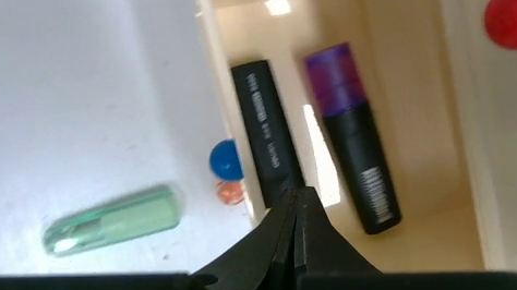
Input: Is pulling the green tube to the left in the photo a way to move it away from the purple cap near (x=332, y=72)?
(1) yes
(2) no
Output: (1)
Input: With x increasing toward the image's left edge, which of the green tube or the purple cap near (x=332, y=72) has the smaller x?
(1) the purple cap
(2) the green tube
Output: (1)
